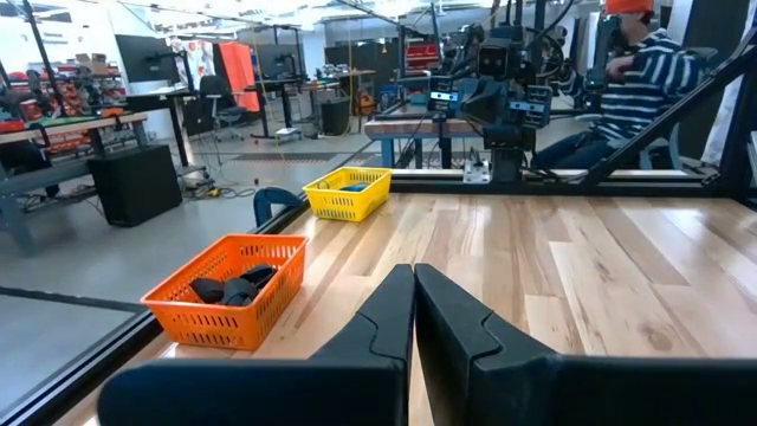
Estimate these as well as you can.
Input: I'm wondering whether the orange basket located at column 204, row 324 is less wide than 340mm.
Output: yes
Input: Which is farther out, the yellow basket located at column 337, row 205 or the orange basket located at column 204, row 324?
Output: yellow basket
